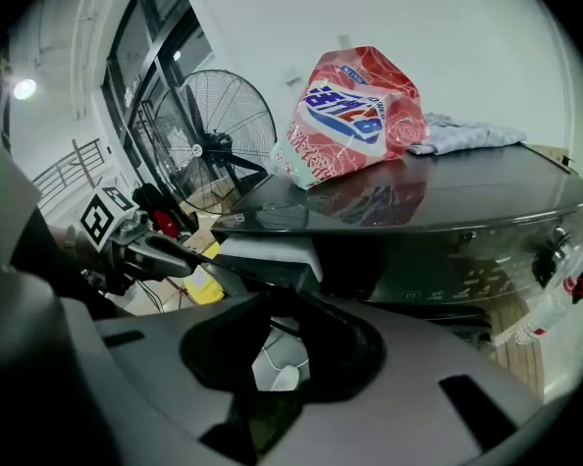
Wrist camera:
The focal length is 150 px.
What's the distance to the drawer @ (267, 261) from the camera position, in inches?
It's 6.5 inches away.
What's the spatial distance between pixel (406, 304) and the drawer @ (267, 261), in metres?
About 0.158 metres.
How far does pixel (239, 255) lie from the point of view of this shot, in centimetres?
18.8 centimetres from the camera.
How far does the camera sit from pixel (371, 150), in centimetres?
Pixel (371, 150) sits about 17.2 centimetres away.
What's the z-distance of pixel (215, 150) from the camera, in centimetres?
62.9 centimetres or so.
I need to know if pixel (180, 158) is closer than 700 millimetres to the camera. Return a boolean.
False
